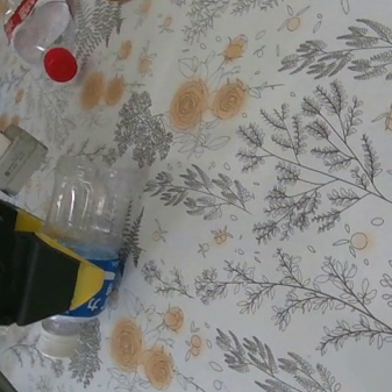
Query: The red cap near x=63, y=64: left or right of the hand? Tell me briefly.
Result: Left, as far as I can tell.
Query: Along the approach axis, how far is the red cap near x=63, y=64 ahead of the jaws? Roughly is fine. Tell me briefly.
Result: About 407 millimetres.
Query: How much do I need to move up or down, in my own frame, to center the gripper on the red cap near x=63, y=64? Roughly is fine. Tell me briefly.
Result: You need 12 millimetres up.
